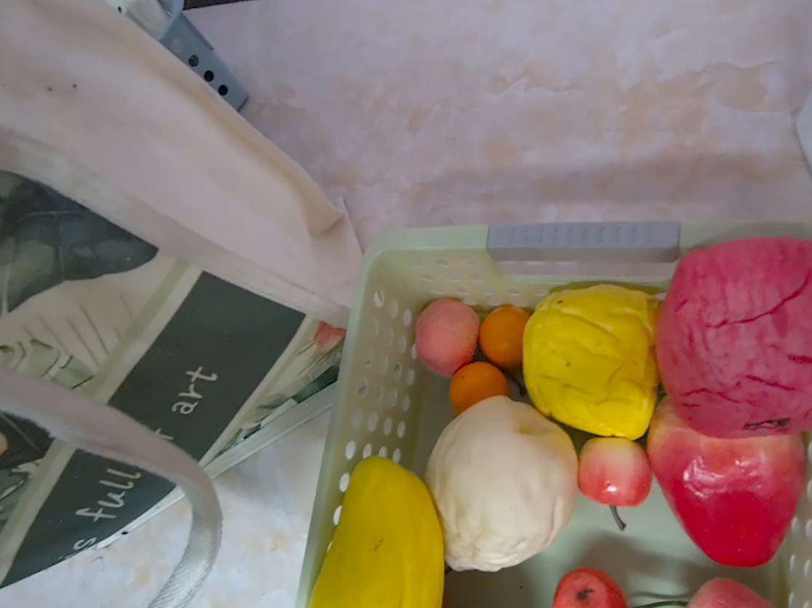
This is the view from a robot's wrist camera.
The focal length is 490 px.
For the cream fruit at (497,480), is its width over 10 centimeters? No
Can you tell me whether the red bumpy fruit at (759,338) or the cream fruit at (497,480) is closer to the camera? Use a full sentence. When the red bumpy fruit at (759,338) and the cream fruit at (497,480) are compared by distance to the camera, the closer is the red bumpy fruit.
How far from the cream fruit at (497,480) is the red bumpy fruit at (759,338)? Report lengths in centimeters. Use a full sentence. The 3D distance between the red bumpy fruit at (759,338) and the cream fruit at (497,480) comes to 11.0 centimeters.
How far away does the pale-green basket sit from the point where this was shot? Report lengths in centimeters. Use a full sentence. Measured from the camera, the pale-green basket is 26.2 centimeters away.
